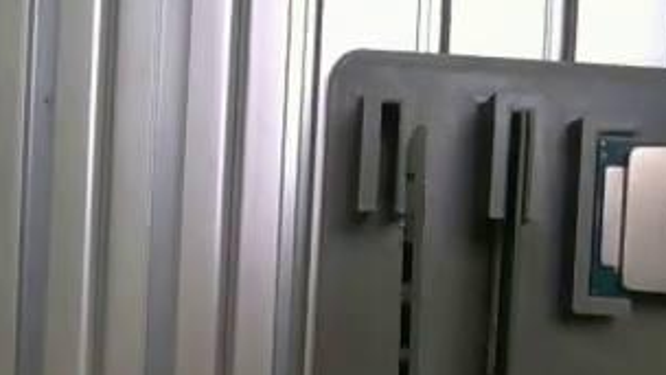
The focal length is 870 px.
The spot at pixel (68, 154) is 0.0 centimetres above the table.
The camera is 26.6 centimetres above the table.
